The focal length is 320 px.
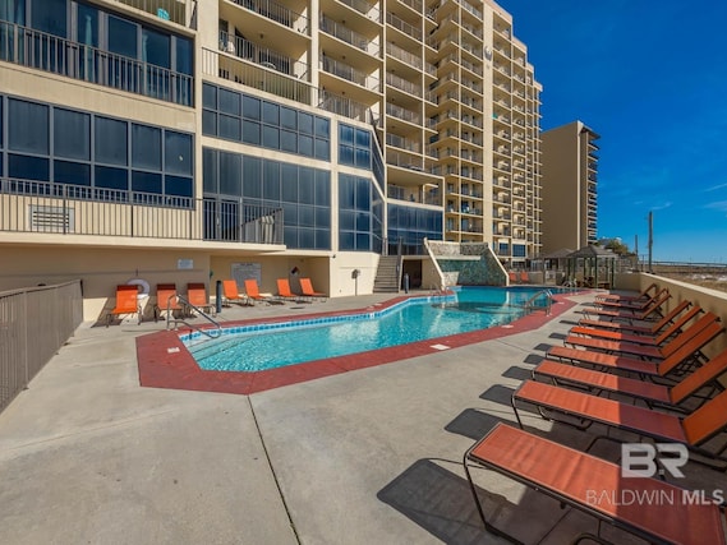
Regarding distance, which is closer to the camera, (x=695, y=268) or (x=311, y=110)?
(x=311, y=110)

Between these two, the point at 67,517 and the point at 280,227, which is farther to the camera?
the point at 280,227

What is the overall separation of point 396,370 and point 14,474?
441 centimetres

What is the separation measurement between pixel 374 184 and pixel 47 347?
17954 millimetres

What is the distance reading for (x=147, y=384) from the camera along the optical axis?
4.85 metres

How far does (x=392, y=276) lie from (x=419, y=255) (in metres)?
5.13

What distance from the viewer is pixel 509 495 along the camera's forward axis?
8.20 ft

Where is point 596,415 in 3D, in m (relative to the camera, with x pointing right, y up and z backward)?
(2.17, -1.33, -3.00)

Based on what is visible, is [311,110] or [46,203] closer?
[46,203]

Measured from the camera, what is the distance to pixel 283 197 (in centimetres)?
1583

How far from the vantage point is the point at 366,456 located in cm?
301

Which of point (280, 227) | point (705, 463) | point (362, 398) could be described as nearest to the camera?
point (705, 463)

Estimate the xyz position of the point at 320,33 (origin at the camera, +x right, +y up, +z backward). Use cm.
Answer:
(-273, 1518, -2059)

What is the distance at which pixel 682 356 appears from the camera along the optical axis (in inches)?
174

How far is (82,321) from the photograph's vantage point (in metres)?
10.3

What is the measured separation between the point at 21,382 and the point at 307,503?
4.83 metres

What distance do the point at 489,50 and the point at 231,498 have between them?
52433 millimetres

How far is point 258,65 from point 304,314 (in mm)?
13333

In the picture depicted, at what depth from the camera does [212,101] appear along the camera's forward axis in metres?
13.9

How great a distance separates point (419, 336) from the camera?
10.5m

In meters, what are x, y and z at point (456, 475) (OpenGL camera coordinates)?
(0.79, -1.72, -2.74)

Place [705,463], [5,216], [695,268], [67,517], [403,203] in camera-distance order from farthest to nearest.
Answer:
[695,268] → [403,203] → [5,216] → [705,463] → [67,517]

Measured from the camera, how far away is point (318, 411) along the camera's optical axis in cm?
395
